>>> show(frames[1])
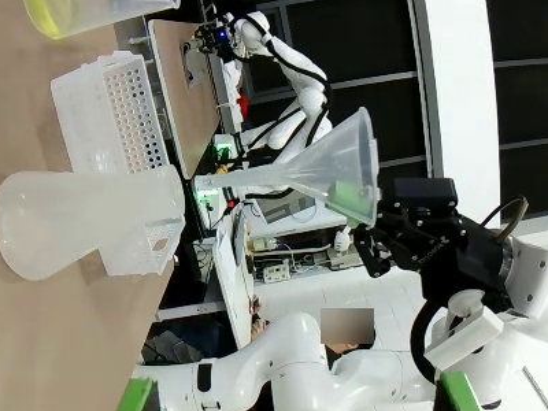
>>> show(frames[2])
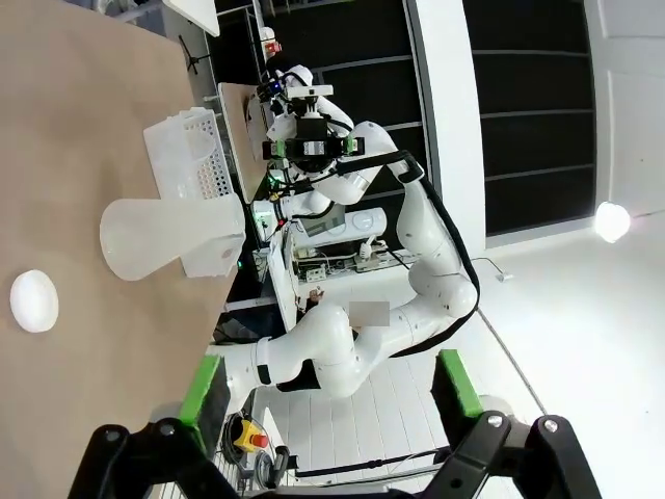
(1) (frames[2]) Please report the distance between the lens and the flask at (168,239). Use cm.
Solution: ~40 centimeters
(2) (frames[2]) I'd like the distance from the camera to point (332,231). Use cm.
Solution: ~383 centimeters
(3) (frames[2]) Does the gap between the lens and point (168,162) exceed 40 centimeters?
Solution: yes
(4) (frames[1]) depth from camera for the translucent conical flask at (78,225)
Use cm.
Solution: ~40 centimeters
